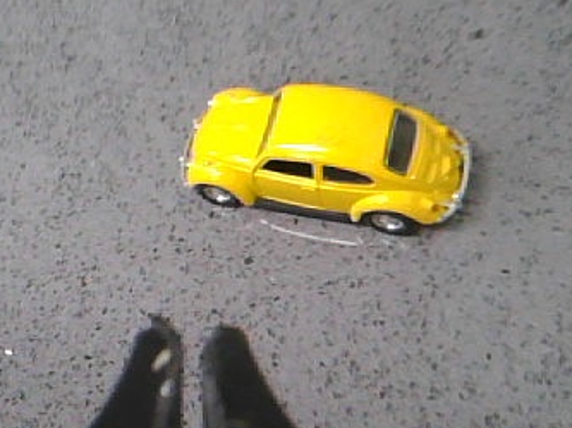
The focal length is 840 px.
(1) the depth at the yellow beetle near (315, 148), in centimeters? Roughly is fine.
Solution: 31 cm
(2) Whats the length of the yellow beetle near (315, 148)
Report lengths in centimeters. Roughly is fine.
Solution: 11 cm
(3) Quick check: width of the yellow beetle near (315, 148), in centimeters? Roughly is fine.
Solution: 5 cm
